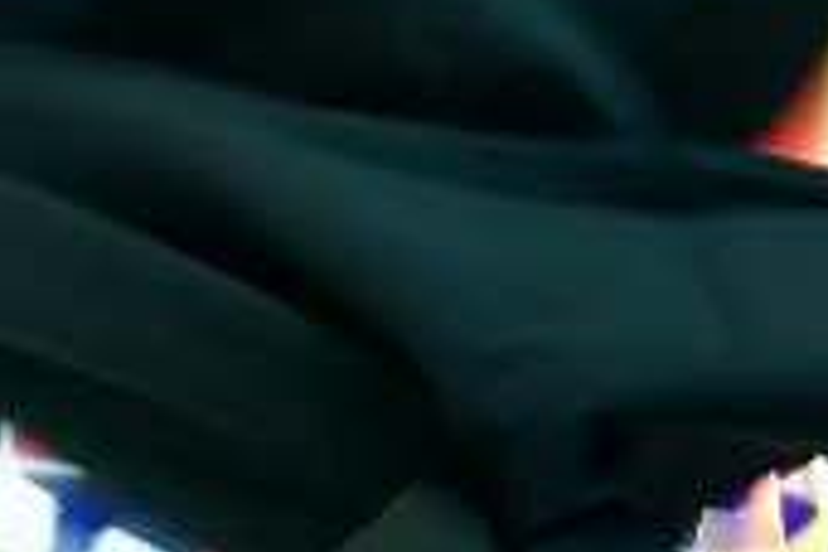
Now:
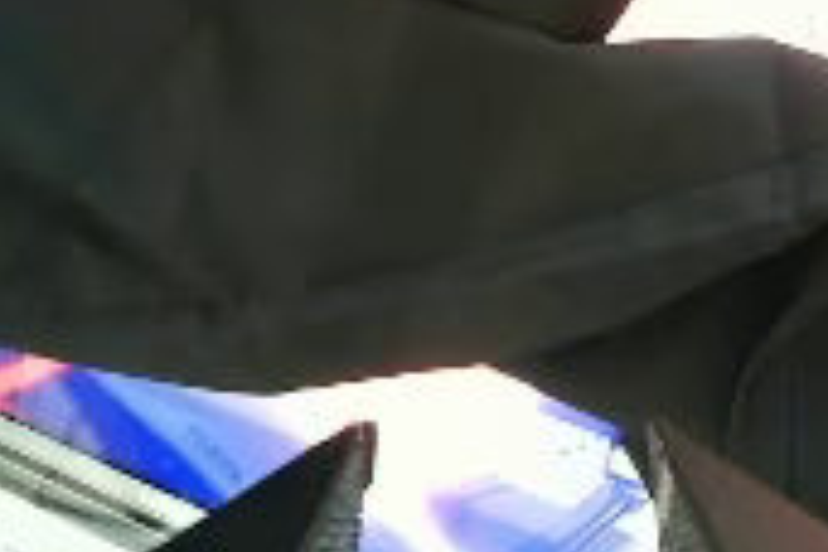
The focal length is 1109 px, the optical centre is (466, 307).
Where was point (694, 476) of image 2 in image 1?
on the gripper
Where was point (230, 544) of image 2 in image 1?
on the gripper
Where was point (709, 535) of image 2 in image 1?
on the gripper
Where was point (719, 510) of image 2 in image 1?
on the gripper
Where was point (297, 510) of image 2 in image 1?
on the gripper
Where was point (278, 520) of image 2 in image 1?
on the gripper
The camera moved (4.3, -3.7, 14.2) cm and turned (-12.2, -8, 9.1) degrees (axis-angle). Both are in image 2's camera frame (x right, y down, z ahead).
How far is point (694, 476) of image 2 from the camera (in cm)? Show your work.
In image 1: it moves with the camera, so can't triangulate
Depth ≈ 14.3 cm
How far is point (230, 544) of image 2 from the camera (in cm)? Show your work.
In image 1: it moves with the camera, so can't triangulate
Depth ≈ 12.1 cm
